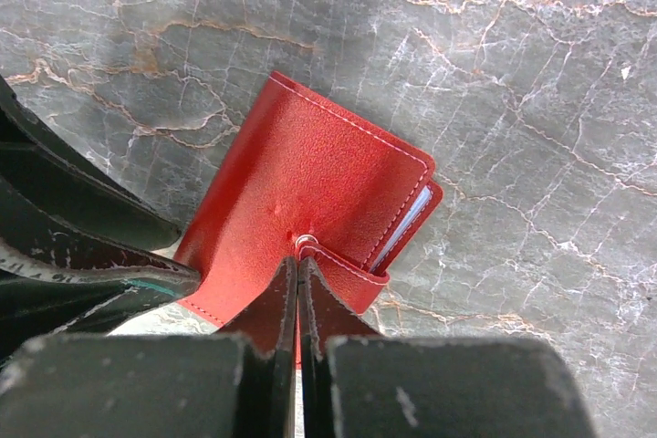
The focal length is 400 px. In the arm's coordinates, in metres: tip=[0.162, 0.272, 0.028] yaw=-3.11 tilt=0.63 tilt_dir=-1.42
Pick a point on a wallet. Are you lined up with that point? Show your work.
Wallet: at (325, 193)
Going straight down, the gripper lands at: (304, 243)
Error right in the image ≈ 0.010 m
Error up in the image ≈ 0.026 m
Image right, in the arm's axes = (cos(yaw), sin(yaw)) = (cos(-3.11), sin(-3.11)) = (-1.000, -0.032)
Image up, in the arm's axes = (-sin(yaw), cos(yaw)) = (0.032, -1.000)
Move = error right · image right + error up · image up = 0.010 · (-1.000, -0.032) + 0.026 · (0.032, -1.000) = (-0.009, -0.026) m
Target = tip + move = (0.162, 0.272) + (-0.009, -0.026) = (0.153, 0.246) m
Length of the move = √((-0.009)² + (-0.026)²) = 0.028 m
Lined up (within 0.02 m)? 0.028 ≥ 0.02, so no
